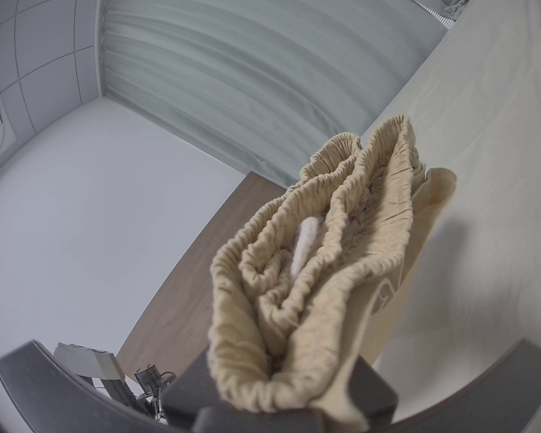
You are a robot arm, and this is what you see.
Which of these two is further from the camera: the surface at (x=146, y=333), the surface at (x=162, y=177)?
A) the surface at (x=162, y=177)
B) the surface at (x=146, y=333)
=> A) the surface at (x=162, y=177)
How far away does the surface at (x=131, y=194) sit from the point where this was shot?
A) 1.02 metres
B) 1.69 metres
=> A) 1.02 metres
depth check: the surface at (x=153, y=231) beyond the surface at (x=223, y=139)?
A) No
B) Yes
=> A) No
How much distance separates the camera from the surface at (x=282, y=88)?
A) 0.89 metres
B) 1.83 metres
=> A) 0.89 metres
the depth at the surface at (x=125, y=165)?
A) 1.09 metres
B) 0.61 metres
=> A) 1.09 metres
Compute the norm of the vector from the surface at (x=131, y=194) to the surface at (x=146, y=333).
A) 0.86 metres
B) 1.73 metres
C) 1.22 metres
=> A) 0.86 metres
